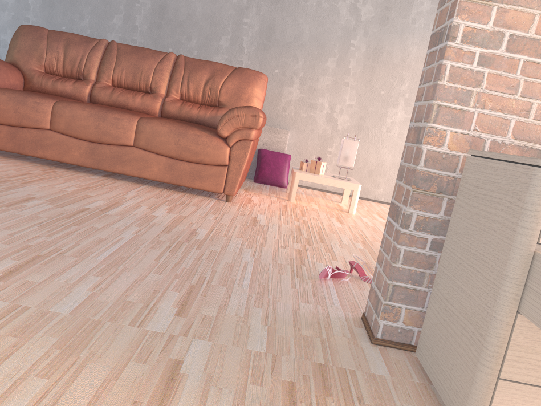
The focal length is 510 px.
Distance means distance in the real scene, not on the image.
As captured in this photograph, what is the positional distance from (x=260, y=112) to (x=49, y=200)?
1.42 meters

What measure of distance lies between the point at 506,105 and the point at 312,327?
84 centimetres

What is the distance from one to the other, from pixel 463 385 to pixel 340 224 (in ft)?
7.64

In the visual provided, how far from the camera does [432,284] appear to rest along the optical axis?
4.82ft

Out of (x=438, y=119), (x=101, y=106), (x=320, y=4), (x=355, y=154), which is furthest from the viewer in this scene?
(x=320, y=4)

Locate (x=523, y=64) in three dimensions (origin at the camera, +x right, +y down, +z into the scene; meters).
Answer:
(0.68, -0.37, 1.37)

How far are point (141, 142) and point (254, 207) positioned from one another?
859 millimetres

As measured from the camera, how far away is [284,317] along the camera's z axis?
5.15 feet

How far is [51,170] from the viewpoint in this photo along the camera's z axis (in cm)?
327

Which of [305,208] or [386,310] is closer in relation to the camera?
[386,310]

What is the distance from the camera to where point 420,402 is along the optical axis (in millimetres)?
1205

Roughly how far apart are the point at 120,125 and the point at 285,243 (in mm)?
1476

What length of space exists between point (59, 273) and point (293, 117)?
12.2 ft

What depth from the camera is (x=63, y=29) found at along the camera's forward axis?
16.2 ft

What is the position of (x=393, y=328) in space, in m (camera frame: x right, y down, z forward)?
(0.36, 0.37, 1.49)

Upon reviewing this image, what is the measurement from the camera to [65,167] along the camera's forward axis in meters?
3.48

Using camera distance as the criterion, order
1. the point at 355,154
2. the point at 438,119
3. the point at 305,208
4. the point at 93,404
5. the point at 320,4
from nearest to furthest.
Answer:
the point at 93,404, the point at 438,119, the point at 305,208, the point at 355,154, the point at 320,4

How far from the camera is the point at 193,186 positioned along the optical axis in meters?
3.37

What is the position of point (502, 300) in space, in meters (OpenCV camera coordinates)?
(0.47, 0.20, 1.02)

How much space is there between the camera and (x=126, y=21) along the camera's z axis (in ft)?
16.1

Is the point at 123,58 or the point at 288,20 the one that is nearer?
the point at 123,58

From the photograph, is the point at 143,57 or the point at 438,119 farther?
the point at 143,57

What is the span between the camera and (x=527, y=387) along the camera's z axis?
3.37 feet
